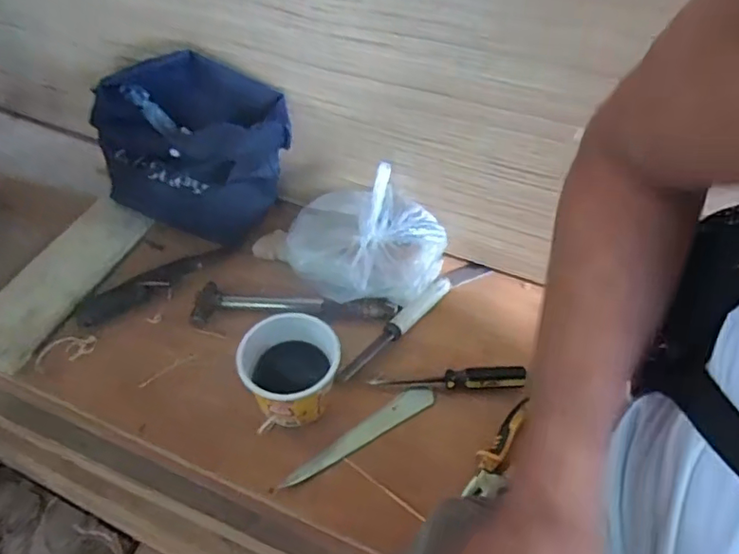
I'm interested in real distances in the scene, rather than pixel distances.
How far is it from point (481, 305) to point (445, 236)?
9.4 centimetres

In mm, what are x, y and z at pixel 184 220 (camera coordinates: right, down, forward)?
(-241, -73, 736)

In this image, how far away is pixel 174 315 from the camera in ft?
2.19

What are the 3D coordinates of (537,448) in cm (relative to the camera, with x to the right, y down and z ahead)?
(8.3, 8.4, 27.8)

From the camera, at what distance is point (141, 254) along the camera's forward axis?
2.413 feet

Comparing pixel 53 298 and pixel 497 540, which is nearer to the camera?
pixel 497 540

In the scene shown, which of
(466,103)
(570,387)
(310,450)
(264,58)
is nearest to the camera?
(570,387)

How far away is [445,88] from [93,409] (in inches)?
20.00

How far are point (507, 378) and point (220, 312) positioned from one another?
0.33 metres

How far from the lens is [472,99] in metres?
0.62

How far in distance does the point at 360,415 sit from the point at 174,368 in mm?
213

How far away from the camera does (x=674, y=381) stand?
13.55 inches

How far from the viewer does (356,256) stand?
2.127ft

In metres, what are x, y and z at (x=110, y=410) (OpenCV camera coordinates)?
(-0.266, 0.137, 0.581)

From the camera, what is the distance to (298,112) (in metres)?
0.71

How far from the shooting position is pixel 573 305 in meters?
0.32

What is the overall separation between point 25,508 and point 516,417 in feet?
2.29

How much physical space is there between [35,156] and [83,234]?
7.95 inches

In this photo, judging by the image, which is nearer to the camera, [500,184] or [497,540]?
[497,540]

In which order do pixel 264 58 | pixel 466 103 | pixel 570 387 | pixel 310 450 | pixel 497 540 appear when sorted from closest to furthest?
pixel 497 540 < pixel 570 387 < pixel 310 450 < pixel 466 103 < pixel 264 58

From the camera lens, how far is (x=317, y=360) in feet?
1.86

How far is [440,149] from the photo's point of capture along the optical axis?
2.163ft

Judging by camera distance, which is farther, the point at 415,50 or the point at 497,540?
the point at 415,50
